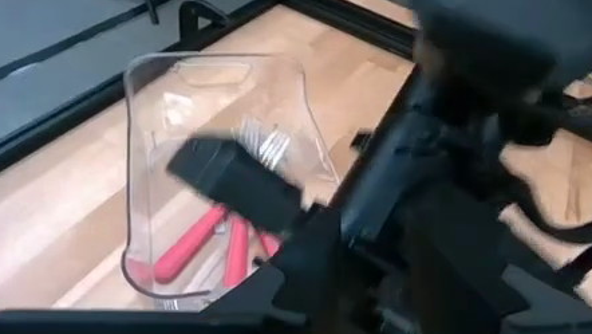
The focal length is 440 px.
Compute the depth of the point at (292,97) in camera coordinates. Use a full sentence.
In camera coordinates, the point at (292,97) has a depth of 56.9 centimeters.
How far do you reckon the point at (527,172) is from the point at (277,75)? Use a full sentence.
The point at (277,75) lies at a distance from the point at (527,172) of about 34.3 centimeters.
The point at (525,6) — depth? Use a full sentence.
The camera is separated from the point at (525,6) by 11.8 centimeters.
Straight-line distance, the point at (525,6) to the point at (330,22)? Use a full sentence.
As the crow flies, the point at (525,6) to the point at (330,22) is 64.0 centimeters.
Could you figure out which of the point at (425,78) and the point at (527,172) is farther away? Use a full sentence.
Of the point at (425,78) and the point at (527,172), the more distant from the viewpoint is the point at (527,172).
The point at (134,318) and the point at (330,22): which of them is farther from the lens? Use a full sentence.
In this photo, of the point at (134,318) and the point at (330,22), the more distant one is the point at (330,22).
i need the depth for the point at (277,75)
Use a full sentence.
The point at (277,75) has a depth from the camera of 48.3 centimeters.
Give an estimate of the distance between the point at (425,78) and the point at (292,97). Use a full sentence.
The real-world distance between the point at (425,78) and the point at (292,97) is approximately 39.5 centimeters.
